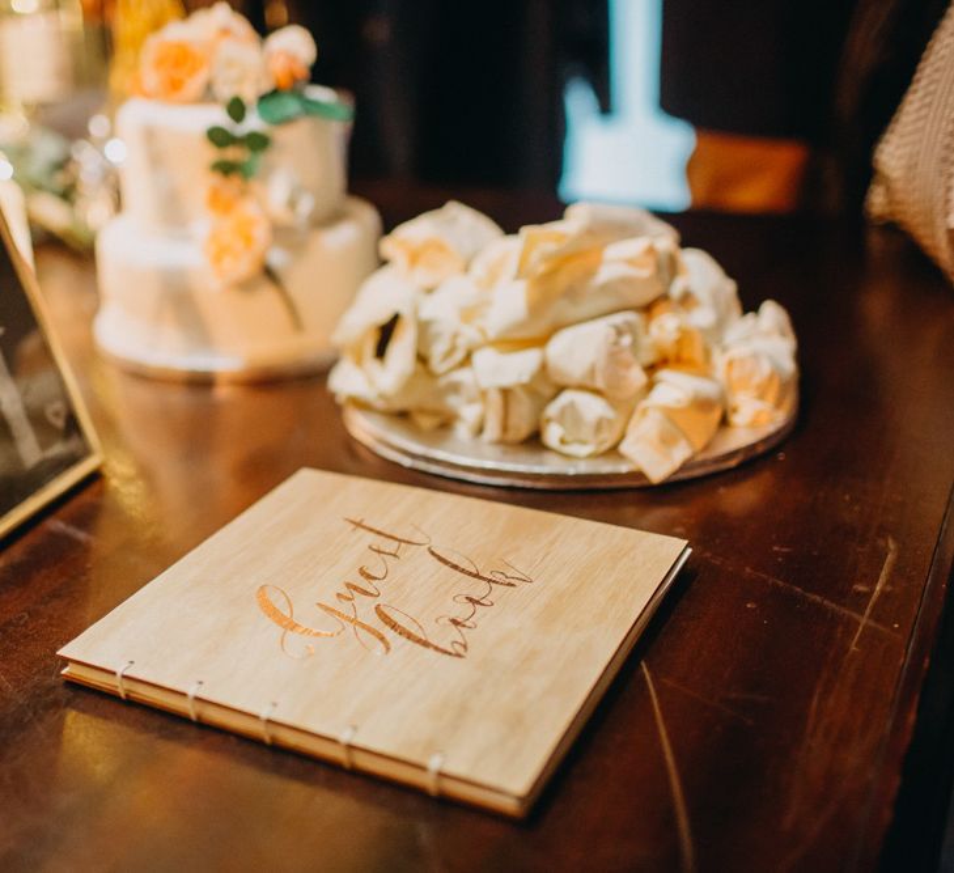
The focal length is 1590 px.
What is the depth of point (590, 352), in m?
0.89
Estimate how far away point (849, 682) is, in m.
0.74
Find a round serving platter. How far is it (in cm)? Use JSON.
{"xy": [539, 458], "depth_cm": 92.3}
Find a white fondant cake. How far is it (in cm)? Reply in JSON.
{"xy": [249, 216], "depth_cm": 104.9}
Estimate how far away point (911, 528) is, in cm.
86.2
